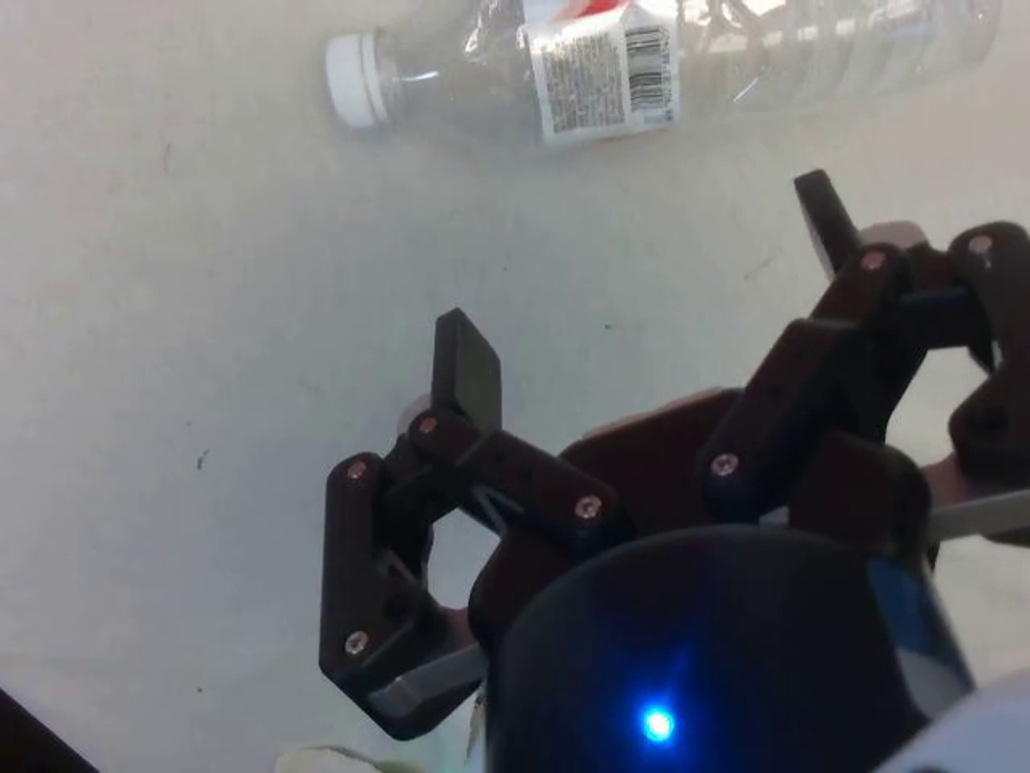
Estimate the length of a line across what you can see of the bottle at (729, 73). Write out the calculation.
Physical span ≈ 21.2 cm
Edge pixels: (327, 73), (947, 73)
Span in the image = 947 - 327 = 620 px
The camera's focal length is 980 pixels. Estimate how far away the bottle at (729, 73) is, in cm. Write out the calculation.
Depth = focal length × physical span / span in the image = 980 × 21.2 / 620 = 33.5 cm
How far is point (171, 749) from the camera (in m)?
0.70
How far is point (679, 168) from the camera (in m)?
0.41
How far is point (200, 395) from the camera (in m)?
0.49
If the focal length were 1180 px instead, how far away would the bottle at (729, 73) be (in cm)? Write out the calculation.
Depth = focal length × physical span / span in the image = 1180 × 21.2 / 620 = 40.3 cm
